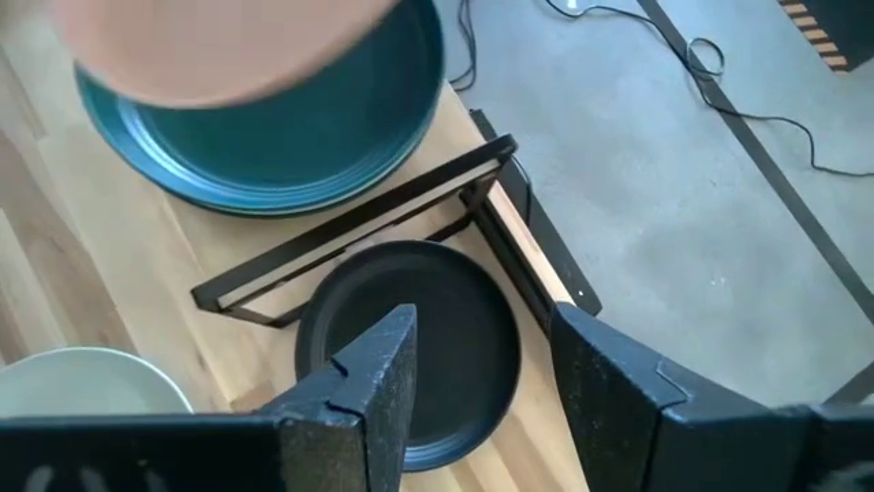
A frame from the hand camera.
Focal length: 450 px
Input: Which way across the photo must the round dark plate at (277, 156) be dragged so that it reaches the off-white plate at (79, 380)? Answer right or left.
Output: Left
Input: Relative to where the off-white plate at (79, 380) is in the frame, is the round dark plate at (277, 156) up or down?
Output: Up
